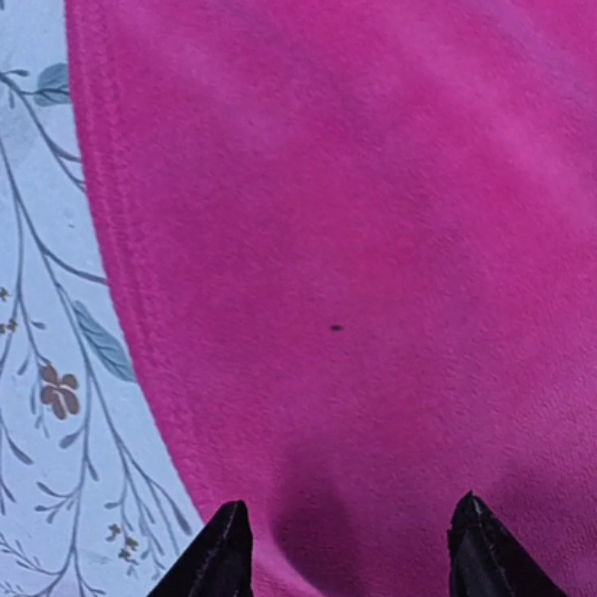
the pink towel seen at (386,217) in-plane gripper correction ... 0 inches right, 2 inches up.
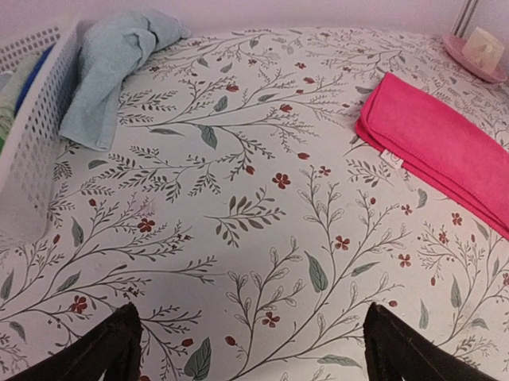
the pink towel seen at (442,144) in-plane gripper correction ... 9 inches right, 1 inch up.
